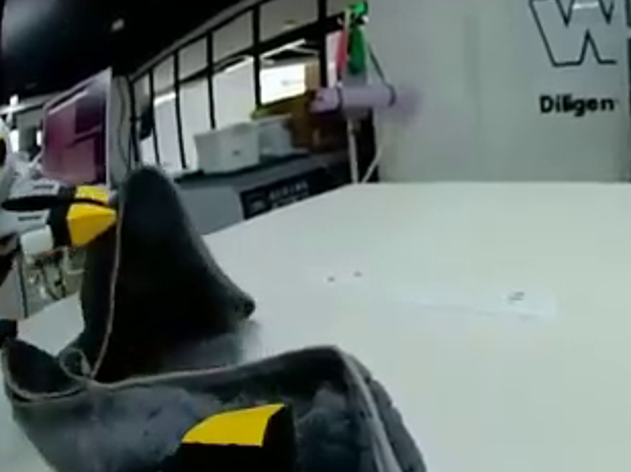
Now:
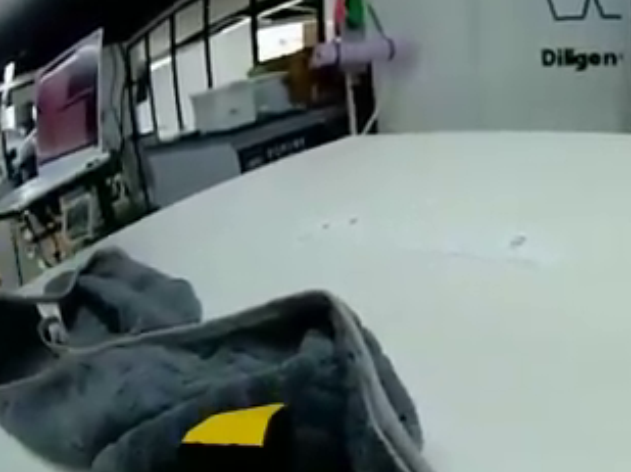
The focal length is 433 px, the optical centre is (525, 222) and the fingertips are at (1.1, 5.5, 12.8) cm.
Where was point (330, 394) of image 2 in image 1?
[343, 447]
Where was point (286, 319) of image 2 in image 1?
[299, 371]
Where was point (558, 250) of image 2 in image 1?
[557, 299]
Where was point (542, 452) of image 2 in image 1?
out of view
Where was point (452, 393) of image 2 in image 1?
[456, 446]
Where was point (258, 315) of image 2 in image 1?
[272, 366]
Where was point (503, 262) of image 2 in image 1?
[503, 315]
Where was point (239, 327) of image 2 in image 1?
[255, 375]
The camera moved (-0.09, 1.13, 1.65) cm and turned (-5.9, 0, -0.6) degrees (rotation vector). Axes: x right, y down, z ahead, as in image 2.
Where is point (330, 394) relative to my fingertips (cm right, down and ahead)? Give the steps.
In image 1: (343, 447)
Lens distortion: too large to triangulate
Estimated depth ≈ 12.8 cm
Right of the camera ≈ -6.6 cm
Down from the camera ≈ 5.8 cm
Offset = (right, down, depth) - fingertips = (-6.6, 5.8, 12.8) - (1.1, 5.5, 12.8) = (-7.7, 0.3, 0.0) cm
Between the fingers? no
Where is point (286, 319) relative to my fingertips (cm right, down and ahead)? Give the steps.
In image 1: (299, 371)
Lens distortion: too large to triangulate
Estimated depth ≈ 17.3 cm
Right of the camera ≈ -10.9 cm
Down from the camera ≈ 4.4 cm
Offset = (right, down, depth) - fingertips = (-10.9, 4.4, 17.3) - (1.1, 5.5, 12.8) = (-12.0, -1.1, 4.5) cm
Between the fingers? no
